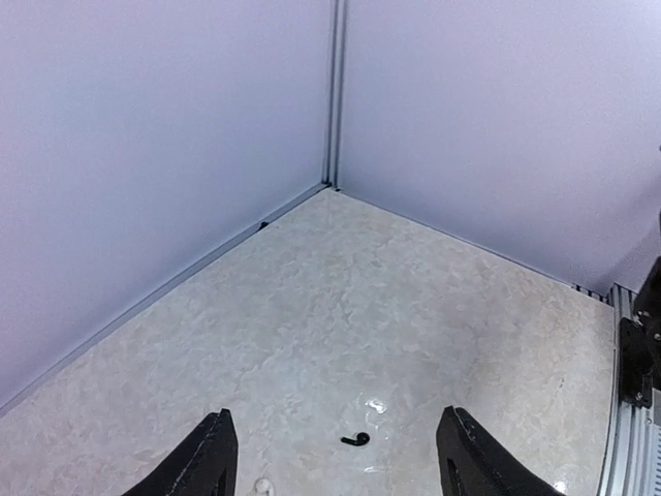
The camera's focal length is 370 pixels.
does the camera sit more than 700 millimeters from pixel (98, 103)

No

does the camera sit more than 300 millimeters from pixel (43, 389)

Yes

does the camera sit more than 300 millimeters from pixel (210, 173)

Yes

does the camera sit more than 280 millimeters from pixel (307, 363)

Yes

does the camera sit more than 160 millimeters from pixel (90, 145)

Yes

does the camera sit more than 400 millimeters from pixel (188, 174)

Yes

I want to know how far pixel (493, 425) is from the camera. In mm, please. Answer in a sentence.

From where the picture was taken, pixel (493, 425) is about 399 millimeters away.

